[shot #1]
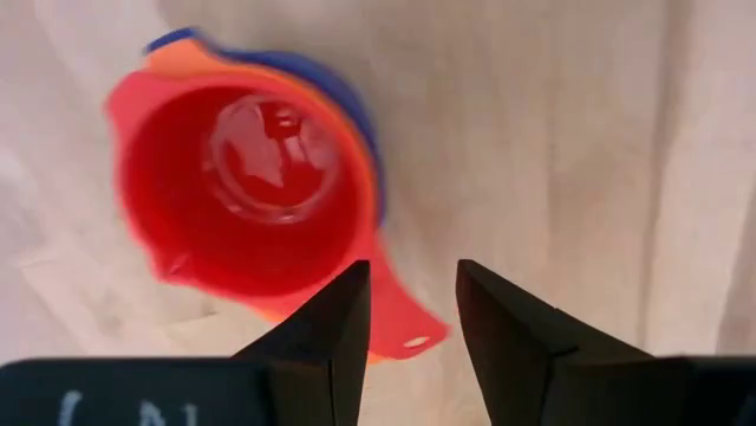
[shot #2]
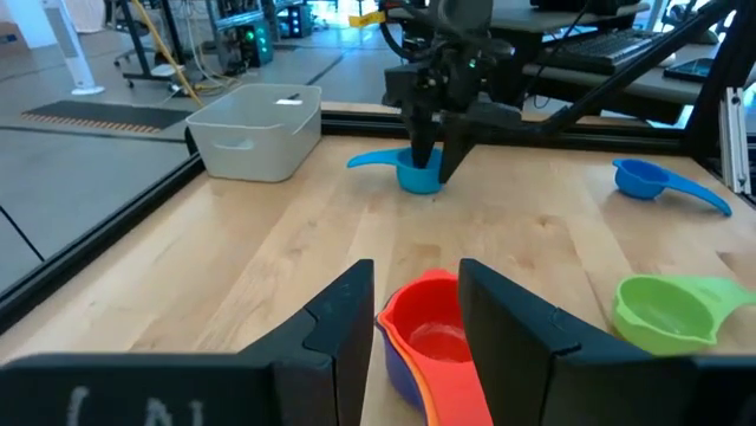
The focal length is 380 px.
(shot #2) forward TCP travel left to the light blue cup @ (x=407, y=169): 376 mm
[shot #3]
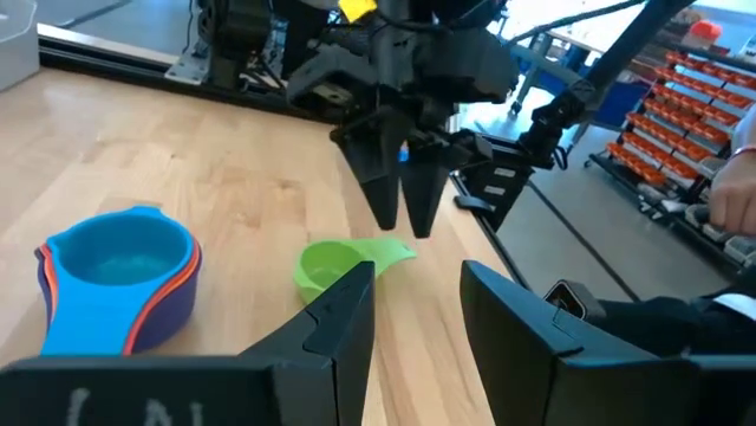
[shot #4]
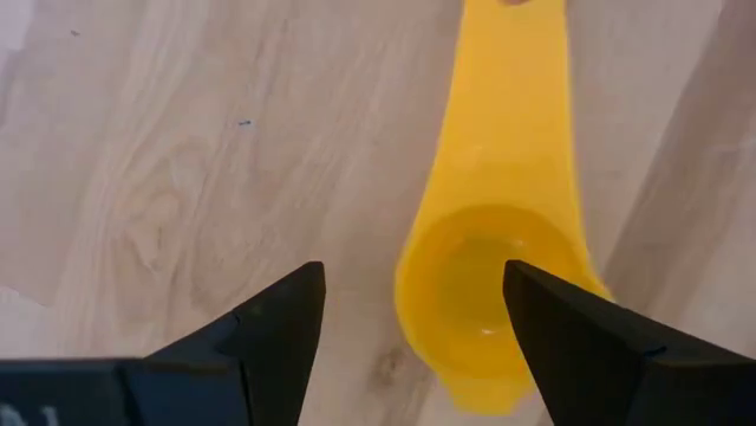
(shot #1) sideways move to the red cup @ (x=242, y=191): left: 70 mm
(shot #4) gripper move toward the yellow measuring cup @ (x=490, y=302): right: 27 mm / down: 15 mm / forward: 14 mm
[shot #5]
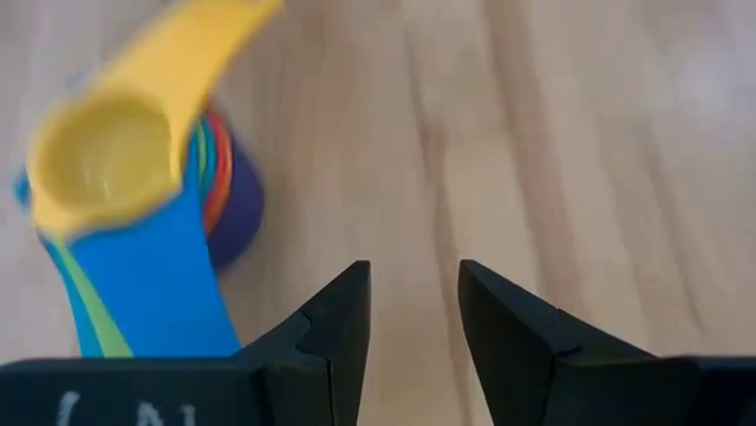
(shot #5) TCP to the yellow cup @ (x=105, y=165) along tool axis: 46 mm
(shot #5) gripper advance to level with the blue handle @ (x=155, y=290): 16 mm
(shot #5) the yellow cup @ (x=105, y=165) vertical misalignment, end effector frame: up: 24 mm
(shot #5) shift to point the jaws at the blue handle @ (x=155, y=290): left: 87 mm / down: 12 mm
